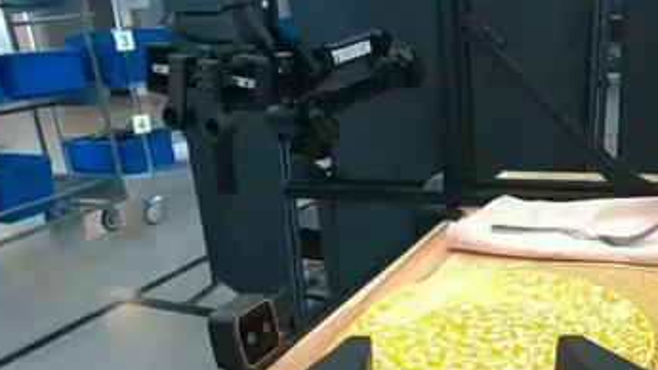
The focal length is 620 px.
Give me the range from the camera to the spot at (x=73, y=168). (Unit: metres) 3.80 m
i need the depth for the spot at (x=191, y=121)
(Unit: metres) 0.75 m
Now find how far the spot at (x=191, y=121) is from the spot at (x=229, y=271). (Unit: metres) 1.92 m
